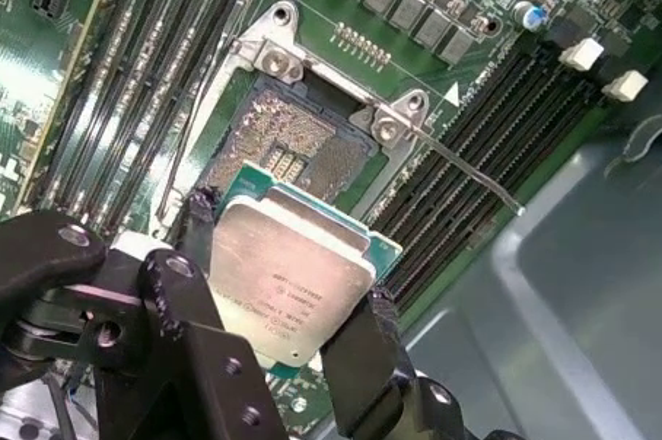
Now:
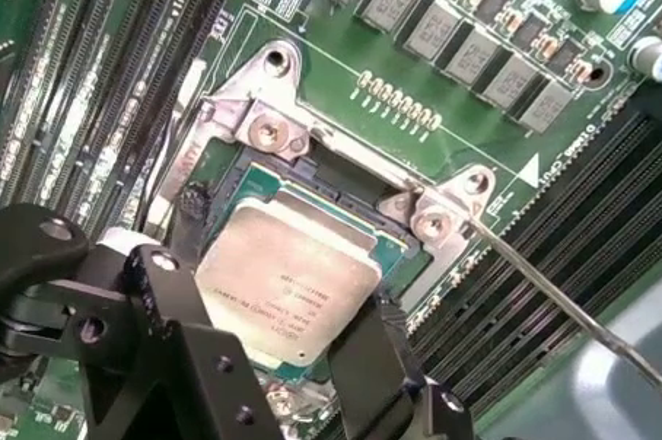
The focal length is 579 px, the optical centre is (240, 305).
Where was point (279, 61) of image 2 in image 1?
[283, 16]
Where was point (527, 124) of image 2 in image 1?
[446, 58]
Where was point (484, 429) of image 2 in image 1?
[429, 304]
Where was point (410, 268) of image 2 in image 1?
[373, 166]
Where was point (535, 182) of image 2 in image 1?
[457, 103]
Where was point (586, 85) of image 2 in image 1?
[486, 33]
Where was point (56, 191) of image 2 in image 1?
[129, 105]
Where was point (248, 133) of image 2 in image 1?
[262, 63]
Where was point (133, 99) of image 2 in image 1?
[186, 40]
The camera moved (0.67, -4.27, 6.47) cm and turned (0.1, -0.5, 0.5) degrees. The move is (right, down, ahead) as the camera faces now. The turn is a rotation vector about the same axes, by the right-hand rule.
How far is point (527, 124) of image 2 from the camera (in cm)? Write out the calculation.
In image 1: (446, 58)
Lens distortion: small
Without the rotation = (446, 58) rotated by (-0.1, 0.5, -0.5) degrees = (449, 57)
Parallax in x = 449 - 527 = -78 px
Pixels from centre = 449 - 240 = 209 px
Depth = (focal length × move right - pixels from centre × move ahead) / parallax = (579 × 0.67 - 209 × 6.47) / (-78) = (387.93 - 1352.23) / (-78) = -964.3 / (-78) = 12.4 cm
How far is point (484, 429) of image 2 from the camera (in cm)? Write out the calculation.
In image 1: (429, 304)
Lens distortion: small
Without the rotation = (429, 304) rotated by (-0.1, 0.5, -0.5) degrees = (435, 303)
Parallax in y = 303 - 429 = -126 px
Pixels from centre = 303 - 305 = -2 px
Depth = (focal length × move down - pixels from centre × move ahead) / parallax = (579 × (-4.27) - (-2) × 6.47) / (-126) = (-2472.33 - (-12.94)) / (-126) = -2459.39 / (-126) = 19.5 cm
